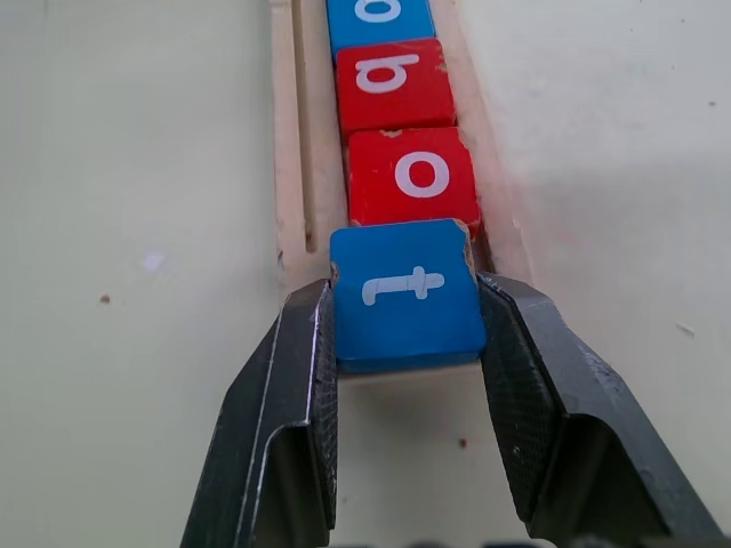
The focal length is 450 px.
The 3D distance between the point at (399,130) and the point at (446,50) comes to 4 centimeters.
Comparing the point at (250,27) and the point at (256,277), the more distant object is the point at (250,27).
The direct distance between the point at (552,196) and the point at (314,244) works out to 6 centimeters.
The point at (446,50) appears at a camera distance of 14 centimeters.
